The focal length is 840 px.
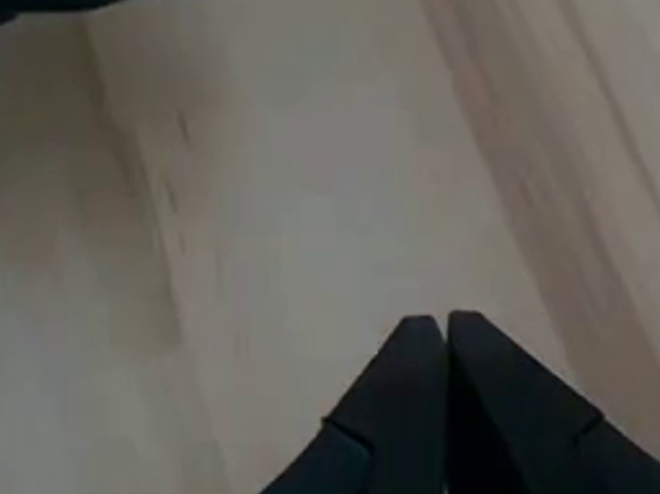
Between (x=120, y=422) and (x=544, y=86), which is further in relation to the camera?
(x=544, y=86)

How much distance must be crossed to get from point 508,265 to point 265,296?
0.078m

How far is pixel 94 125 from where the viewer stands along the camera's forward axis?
0.278 meters

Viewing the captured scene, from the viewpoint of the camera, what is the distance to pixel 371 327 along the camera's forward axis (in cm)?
26.5

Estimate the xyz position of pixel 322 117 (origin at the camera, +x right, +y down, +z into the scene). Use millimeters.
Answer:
(-3, -43, 281)

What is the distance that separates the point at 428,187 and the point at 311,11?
7.5 centimetres

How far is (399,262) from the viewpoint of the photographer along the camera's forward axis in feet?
0.888

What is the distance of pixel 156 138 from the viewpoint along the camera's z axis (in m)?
0.278

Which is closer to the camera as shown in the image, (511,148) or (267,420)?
(267,420)

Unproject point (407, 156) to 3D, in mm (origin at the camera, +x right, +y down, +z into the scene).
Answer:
(26, -30, 279)

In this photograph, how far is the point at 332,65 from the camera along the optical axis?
0.939 feet

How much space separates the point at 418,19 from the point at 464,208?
0.070 metres

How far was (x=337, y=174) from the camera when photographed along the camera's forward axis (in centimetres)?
27.7

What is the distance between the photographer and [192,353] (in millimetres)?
261

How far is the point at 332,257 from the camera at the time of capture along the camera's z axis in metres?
0.270

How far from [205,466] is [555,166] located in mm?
147

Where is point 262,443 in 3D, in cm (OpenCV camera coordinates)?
(-2.0, 5.8, 25.6)

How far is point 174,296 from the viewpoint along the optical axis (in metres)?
0.265

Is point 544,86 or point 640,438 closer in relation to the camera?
point 640,438

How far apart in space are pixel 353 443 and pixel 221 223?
20.5cm

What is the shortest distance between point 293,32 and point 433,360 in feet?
0.716
